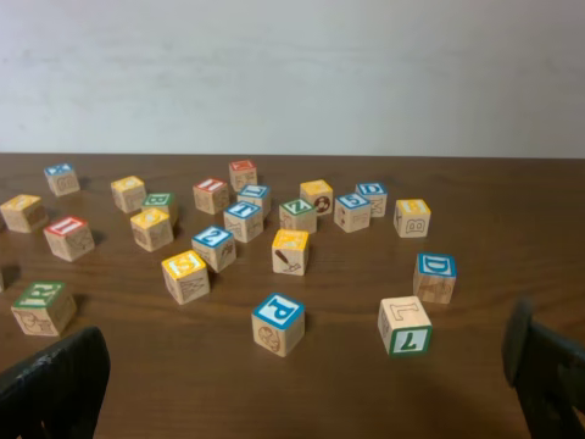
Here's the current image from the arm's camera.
Q1. What is the lateral distance, with direction, from the gripper tips to the blue-faced cube at (279, 312)?
A1. 0.7 inches to the left

Q2. How far ahead along the tool axis is the blue-faced cube at (279, 312) from the TCP?
A2. 6.4 inches

